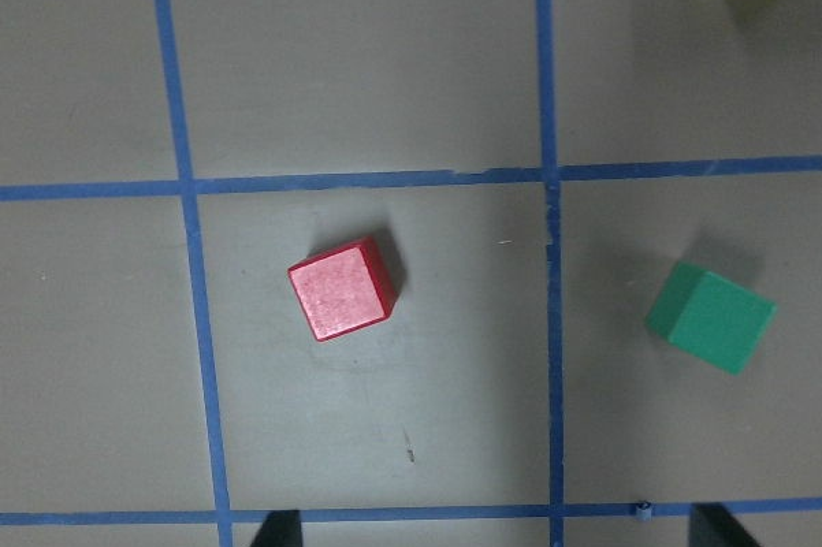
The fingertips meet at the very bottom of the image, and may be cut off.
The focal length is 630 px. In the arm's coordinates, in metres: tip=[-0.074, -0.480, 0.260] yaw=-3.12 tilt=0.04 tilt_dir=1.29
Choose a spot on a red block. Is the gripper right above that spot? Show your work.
Red block: at (345, 290)
Going straight down, the gripper lands at: (467, 318)
Error right in the picture ≈ -0.072 m
Error up in the picture ≈ 0.028 m
Picture right, in the arm's axes = (cos(yaw), sin(yaw)) = (cos(-3.12), sin(-3.12)) = (-1.000, -0.022)
Picture up, in the arm's axes = (-sin(yaw), cos(yaw)) = (0.022, -1.000)
Move = error right × picture right + error up × picture up = -0.072 × (-1.000, -0.022) + 0.028 × (0.022, -1.000) = (0.073, -0.026) m
Goal = tip + move = (-0.074, -0.480) + (0.073, -0.026) = (-0.001, -0.506) m
Distance to move = √(0.073² + (-0.026)²) = 0.077 m
Lined up (within 0.02 m)? 0.077 ≥ 0.02, so no
